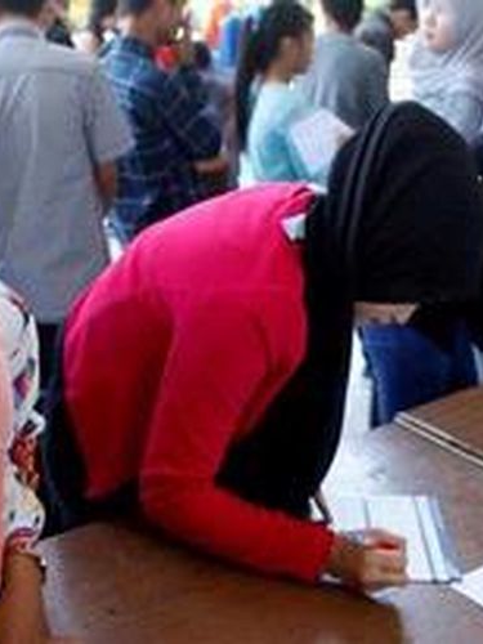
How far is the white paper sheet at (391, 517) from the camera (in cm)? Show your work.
Edges: (326, 499), (459, 576)
Real span ≈ 18.8 cm
Span in the image = √((459 - 326)² + (576 - 499)²) = 154 px
Focal length ≈ 1000 px
Depth = focal length × real span / span in the image = 1000 × 18.8 / 154 = 122.1 cm
